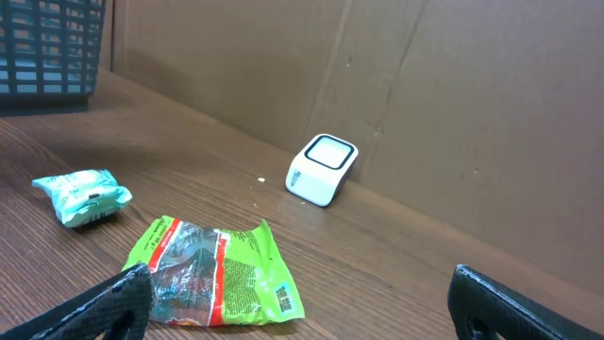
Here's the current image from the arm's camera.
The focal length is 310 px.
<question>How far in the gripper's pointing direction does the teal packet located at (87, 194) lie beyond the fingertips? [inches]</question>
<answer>8.3 inches</answer>
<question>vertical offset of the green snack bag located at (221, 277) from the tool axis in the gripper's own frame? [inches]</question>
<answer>5.6 inches down</answer>
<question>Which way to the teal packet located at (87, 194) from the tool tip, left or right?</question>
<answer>left</answer>
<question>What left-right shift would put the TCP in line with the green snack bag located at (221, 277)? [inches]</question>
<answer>3.0 inches left</answer>
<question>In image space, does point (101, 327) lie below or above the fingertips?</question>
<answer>below</answer>
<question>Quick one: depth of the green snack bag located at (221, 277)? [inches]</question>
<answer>11.4 inches</answer>
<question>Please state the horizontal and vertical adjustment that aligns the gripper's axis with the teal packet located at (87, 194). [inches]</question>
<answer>9.0 inches left and 3.5 inches down</answer>
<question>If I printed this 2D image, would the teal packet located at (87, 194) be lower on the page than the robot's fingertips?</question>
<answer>no</answer>
